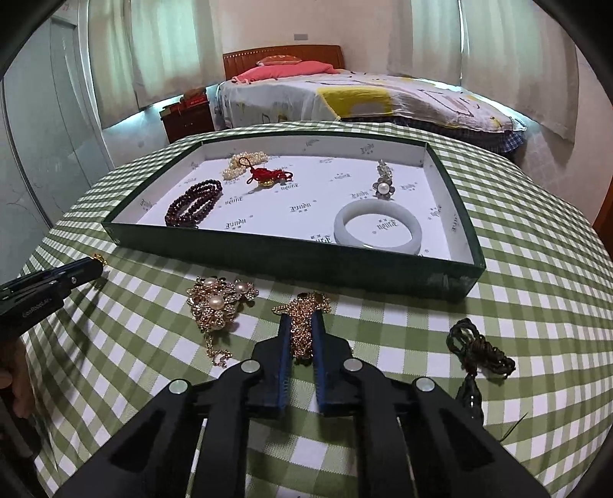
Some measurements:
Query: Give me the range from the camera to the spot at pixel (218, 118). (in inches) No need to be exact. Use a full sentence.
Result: The spot at pixel (218, 118) lies at roughly 79 inches from the camera.
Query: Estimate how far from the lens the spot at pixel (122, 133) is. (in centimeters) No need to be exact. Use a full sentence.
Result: In camera coordinates, the spot at pixel (122, 133) has a depth of 163 centimeters.
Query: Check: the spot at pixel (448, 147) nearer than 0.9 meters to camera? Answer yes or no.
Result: yes
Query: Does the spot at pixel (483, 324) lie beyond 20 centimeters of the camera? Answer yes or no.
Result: no
